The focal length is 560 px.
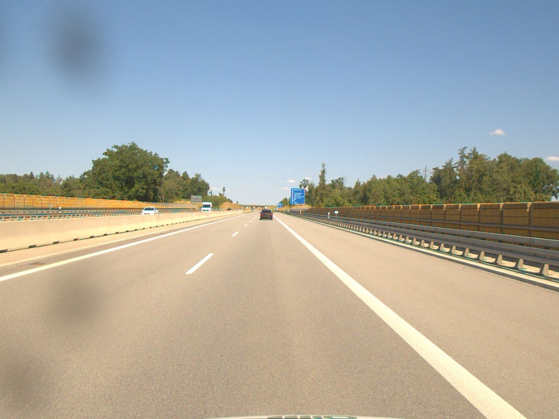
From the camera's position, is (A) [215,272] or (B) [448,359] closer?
(B) [448,359]

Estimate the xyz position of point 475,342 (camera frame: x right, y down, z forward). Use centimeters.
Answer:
(231, 149, 664)

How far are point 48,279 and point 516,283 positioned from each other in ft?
32.3

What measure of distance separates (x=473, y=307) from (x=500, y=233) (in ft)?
35.7

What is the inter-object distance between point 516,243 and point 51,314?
1417 cm

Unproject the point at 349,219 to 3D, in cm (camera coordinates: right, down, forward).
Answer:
(566, 76, 4557)

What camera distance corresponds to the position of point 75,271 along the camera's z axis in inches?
525

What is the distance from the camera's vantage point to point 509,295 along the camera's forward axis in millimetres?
10306

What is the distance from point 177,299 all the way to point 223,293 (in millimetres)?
984

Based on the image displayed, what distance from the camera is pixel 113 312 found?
819 centimetres

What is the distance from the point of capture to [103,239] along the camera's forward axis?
76.5 ft

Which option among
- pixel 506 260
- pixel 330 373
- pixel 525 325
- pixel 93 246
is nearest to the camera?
pixel 330 373

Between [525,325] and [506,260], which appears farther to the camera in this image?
[506,260]

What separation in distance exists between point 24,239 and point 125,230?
11.8 m

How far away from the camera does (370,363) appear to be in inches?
224

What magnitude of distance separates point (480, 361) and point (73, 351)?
4.27 meters

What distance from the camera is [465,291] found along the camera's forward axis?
10.8m

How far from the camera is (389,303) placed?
30.5ft

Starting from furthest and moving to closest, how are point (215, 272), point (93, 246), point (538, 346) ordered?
1. point (93, 246)
2. point (215, 272)
3. point (538, 346)

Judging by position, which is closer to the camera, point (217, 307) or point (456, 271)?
point (217, 307)

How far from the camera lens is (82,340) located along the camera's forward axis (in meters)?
6.50

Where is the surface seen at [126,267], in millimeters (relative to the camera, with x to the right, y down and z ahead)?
(-3850, 1407, 14253)

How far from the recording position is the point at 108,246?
72.0 ft
